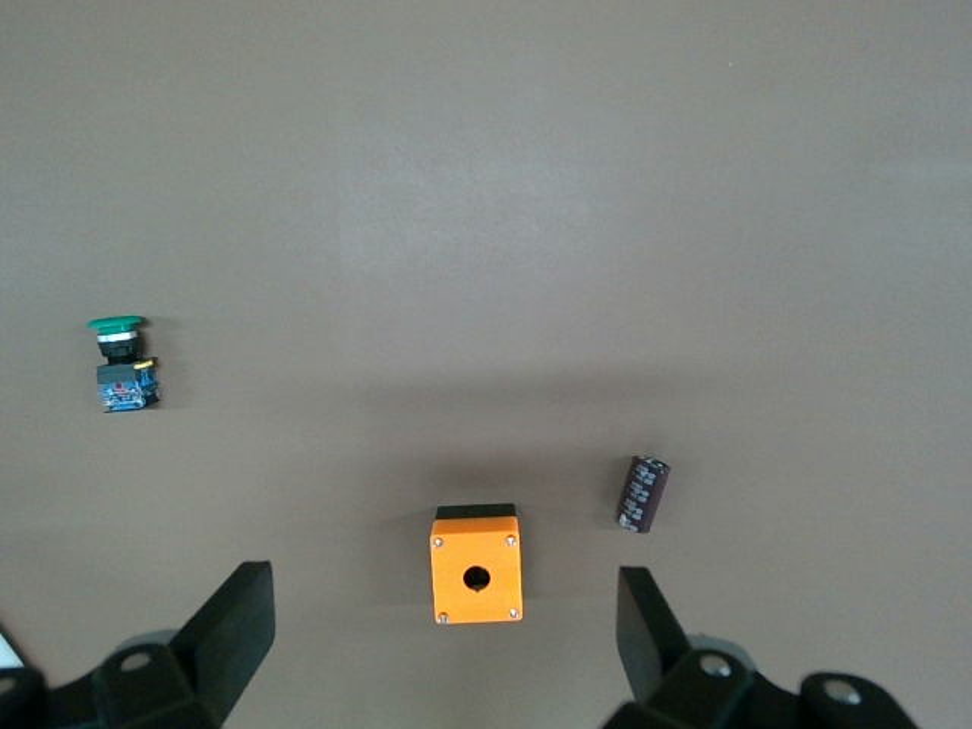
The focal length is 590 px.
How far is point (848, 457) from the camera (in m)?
0.528
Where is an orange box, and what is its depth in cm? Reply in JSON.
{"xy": [476, 567], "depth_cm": 48.6}
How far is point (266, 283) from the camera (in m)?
0.500
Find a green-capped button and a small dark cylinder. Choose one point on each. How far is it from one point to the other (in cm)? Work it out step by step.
Green-capped button: pixel (119, 366), depth: about 48.3 cm
Small dark cylinder: pixel (644, 492), depth: about 50.5 cm
Gap in the image plane: about 45.3 cm
Depth gap = 50.5 - 48.3 = 2.2 cm
Total distance = sqrt(gap in the image plane^2 + depth gap^2) = sqrt(45.3^2 + 2.2^2) = 45.4 cm
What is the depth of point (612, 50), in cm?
47.2
